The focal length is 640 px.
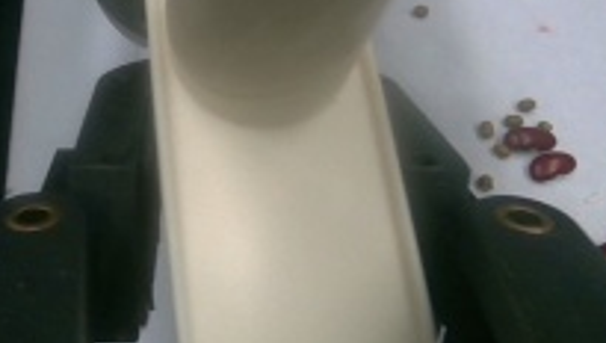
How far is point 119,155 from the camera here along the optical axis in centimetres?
8.1

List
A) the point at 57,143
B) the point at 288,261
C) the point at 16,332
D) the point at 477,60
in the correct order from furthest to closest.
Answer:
the point at 477,60
the point at 57,143
the point at 288,261
the point at 16,332

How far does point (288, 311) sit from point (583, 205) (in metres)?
0.162

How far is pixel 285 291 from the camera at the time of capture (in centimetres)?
7.4

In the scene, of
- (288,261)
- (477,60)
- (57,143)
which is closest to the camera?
(288,261)

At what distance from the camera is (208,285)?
2.87 inches

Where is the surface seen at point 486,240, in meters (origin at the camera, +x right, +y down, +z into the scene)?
(0.019, 0.007, 0.072)

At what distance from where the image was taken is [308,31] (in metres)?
0.078

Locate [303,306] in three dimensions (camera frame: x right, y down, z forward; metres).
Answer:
(0.000, 0.014, 0.073)

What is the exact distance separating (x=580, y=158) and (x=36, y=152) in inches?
6.63

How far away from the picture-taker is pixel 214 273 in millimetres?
74

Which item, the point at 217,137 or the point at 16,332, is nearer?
the point at 16,332

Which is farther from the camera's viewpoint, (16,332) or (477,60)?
(477,60)

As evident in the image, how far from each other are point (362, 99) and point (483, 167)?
13.1cm

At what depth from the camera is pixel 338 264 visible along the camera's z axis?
7.6 cm

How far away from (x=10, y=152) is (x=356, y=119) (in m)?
0.136

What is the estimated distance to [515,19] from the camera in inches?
9.47

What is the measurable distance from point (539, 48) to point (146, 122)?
7.21 inches

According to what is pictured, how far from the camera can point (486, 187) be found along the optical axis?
0.675 ft

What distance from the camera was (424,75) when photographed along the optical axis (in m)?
0.222

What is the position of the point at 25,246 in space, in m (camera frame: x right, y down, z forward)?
(-0.029, 0.008, 0.064)

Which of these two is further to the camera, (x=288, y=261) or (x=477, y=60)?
(x=477, y=60)
